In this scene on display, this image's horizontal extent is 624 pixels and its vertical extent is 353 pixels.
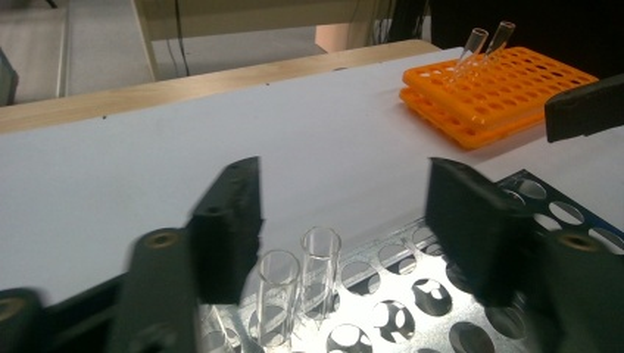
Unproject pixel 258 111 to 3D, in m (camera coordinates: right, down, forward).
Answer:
(-0.063, -0.078, 0.385)

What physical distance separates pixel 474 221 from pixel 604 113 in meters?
0.120

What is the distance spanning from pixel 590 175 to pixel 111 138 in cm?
50.9

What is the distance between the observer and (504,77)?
0.396 m

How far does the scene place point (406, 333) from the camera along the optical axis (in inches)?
5.25

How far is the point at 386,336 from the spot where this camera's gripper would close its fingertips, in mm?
66

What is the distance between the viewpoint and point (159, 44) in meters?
1.672

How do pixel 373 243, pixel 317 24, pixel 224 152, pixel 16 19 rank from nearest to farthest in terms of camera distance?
pixel 373 243, pixel 224 152, pixel 317 24, pixel 16 19

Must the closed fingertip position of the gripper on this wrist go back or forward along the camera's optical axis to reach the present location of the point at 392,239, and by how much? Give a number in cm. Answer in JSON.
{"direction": "forward", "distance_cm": 5.7}

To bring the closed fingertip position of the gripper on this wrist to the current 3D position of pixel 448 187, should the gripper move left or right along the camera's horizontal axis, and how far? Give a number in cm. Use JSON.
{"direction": "right", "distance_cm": 3.0}

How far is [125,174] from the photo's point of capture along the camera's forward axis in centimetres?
29.1

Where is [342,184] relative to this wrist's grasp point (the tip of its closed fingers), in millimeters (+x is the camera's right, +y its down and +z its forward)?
(19, 2, 190)

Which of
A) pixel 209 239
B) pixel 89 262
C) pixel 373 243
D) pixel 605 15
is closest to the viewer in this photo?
pixel 209 239

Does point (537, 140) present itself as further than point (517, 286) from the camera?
Yes

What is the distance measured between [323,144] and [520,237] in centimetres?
27.9

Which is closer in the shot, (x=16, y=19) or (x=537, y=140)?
(x=537, y=140)

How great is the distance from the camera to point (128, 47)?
2128 mm

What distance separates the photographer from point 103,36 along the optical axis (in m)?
2.253

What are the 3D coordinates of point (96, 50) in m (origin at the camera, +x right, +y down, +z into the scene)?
(-1.402, -0.820, 2.071)

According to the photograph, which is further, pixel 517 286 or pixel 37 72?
pixel 37 72

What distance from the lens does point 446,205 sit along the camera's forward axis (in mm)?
96

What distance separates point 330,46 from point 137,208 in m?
2.093

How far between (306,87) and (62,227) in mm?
313

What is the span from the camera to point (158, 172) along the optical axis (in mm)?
295

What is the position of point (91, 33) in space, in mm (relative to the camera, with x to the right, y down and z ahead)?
(-1580, -1033, 2285)

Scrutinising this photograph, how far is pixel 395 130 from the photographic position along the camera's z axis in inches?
14.85

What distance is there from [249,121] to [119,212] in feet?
0.548
